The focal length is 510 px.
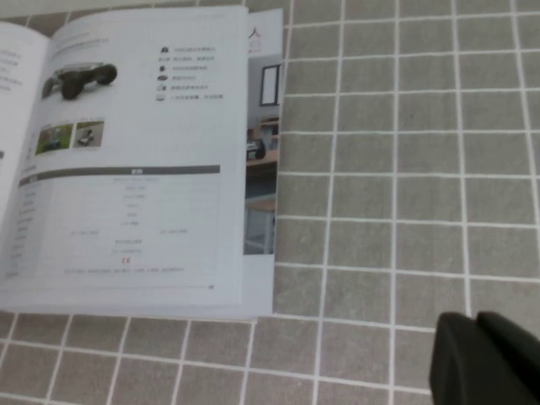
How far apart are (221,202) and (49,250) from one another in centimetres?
13.9

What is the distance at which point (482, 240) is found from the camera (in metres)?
0.363

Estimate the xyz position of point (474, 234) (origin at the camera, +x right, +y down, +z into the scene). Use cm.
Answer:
(14.6, 1.5, 36.6)

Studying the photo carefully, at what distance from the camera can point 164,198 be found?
0.405 metres

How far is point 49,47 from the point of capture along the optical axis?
521 millimetres

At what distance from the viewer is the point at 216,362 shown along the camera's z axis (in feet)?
1.191

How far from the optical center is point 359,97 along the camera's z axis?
436 millimetres

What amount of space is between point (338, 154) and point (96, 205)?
19.9 centimetres

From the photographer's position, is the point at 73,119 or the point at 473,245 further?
the point at 73,119

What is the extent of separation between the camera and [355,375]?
34.1cm

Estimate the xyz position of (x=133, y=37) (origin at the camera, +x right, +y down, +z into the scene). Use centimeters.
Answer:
(-12.6, -16.5, 48.2)

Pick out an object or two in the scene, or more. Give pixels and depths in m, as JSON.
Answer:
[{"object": "page", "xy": [127, 169], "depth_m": 0.420}]

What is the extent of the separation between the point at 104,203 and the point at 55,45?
210mm

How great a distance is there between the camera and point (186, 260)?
382 mm

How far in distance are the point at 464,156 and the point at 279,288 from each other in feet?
0.568

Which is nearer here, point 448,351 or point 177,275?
point 448,351

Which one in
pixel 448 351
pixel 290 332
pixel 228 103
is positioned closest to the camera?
pixel 448 351

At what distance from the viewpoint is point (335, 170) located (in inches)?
16.13
